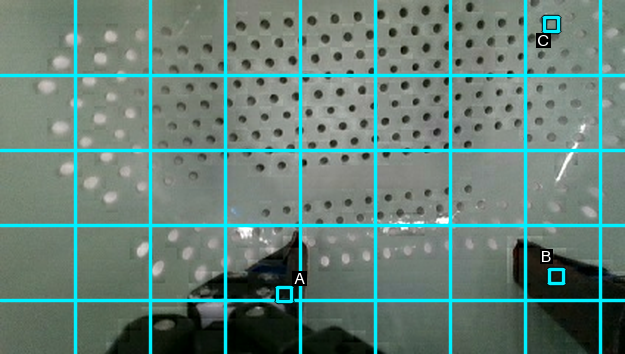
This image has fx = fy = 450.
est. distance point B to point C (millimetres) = 90
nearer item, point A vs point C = point A
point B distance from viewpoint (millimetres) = 143
